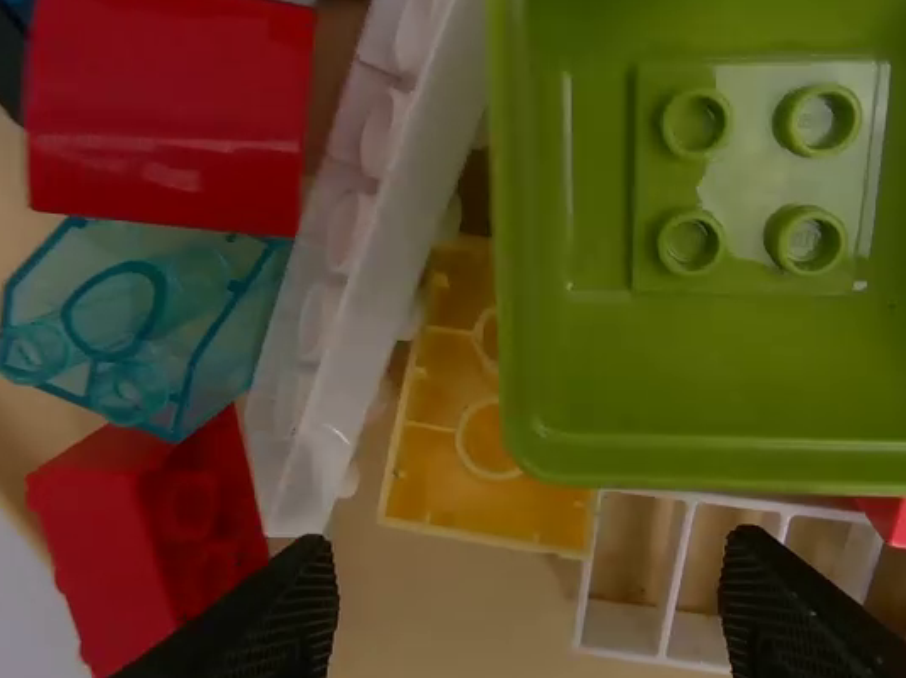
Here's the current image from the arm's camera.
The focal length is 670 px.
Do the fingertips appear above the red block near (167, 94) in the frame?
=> No.
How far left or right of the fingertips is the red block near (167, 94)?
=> 49 mm to the left.
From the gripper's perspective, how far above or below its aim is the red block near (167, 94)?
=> 62 mm up.
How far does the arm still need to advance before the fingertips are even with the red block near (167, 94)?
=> About 24 mm.
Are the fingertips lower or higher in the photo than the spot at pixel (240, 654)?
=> Higher.
